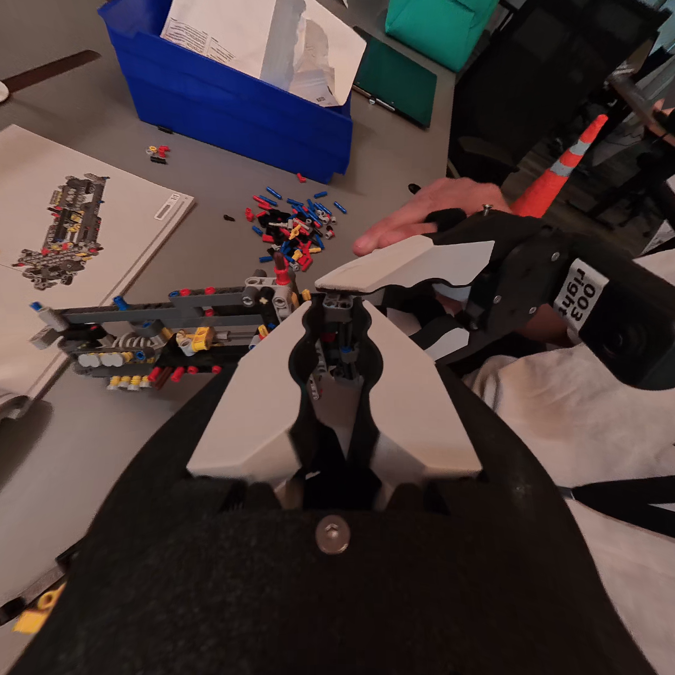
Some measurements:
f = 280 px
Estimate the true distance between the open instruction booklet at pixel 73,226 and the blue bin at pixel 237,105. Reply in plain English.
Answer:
Straight line: 23.6 centimetres.
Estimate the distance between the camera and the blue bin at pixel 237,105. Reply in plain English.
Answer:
Around 35.3 centimetres.
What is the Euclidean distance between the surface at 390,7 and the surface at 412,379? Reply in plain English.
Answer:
It's about 131.8 centimetres.
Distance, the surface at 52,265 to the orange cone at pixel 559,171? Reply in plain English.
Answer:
229.0 centimetres or so.
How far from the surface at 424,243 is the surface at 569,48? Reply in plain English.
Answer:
Roughly 123.0 centimetres in a straight line.
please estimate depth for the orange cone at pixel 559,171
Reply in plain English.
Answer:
About 166.4 centimetres.
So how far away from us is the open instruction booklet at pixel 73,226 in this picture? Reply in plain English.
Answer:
The open instruction booklet at pixel 73,226 sits about 27.9 centimetres away.
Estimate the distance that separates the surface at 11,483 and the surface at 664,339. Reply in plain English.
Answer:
About 37.8 centimetres.
